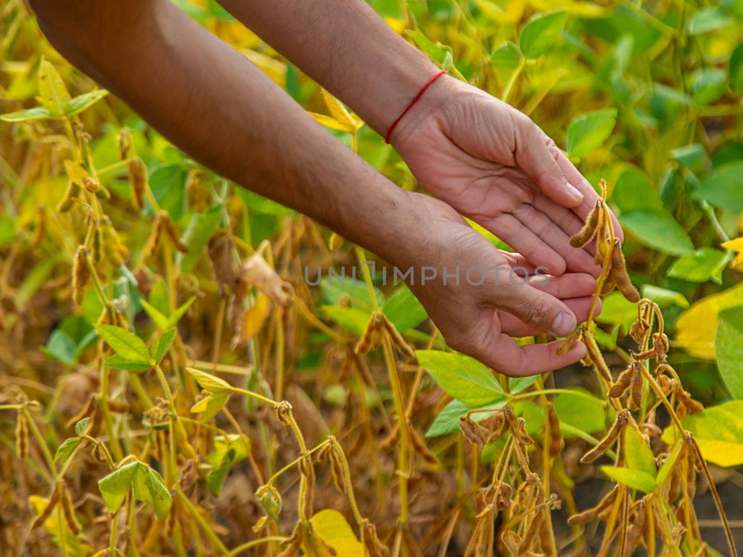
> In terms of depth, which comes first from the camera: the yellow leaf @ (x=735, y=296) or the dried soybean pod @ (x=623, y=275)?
dried soybean pod
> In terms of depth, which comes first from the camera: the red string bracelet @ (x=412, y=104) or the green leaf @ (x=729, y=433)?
green leaf
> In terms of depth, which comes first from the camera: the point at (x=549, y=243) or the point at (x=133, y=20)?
point at (x=133, y=20)
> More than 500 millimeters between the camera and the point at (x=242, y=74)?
yes
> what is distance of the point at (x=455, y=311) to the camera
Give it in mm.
873
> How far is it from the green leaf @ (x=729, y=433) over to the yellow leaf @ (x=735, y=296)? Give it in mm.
137
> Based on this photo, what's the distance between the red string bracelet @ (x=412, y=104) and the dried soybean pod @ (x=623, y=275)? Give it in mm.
245
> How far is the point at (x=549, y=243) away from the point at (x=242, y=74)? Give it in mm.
258
